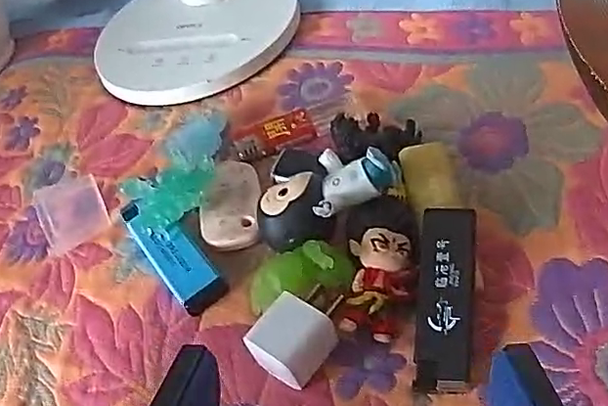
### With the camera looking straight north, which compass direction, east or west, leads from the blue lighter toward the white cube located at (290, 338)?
east

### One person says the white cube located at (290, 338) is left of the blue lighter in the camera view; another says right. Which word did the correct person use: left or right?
right

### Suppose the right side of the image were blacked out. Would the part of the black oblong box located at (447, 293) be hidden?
yes

